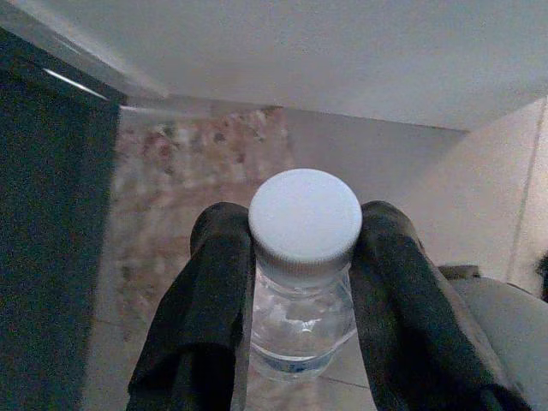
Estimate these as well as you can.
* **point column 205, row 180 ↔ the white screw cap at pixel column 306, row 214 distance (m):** 0.64
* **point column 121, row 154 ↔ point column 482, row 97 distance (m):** 0.66
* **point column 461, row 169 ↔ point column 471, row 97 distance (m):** 0.20
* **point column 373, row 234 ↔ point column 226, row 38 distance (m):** 0.40
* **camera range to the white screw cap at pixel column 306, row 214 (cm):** 8
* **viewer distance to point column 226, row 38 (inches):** 16
